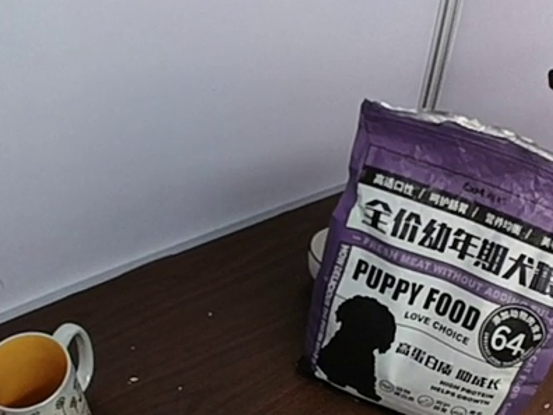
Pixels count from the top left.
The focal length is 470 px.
In the comparison between the spot at (232, 405) and the spot at (337, 25), the closer to the camera is the spot at (232, 405).
Of the two, the spot at (335, 162) and the spot at (27, 67), the one nearest the camera is the spot at (27, 67).
From the spot at (27, 67) to the spot at (232, 243) it is 40 cm.
Of the spot at (386, 169) and the spot at (232, 243), the shallower in depth is the spot at (386, 169).
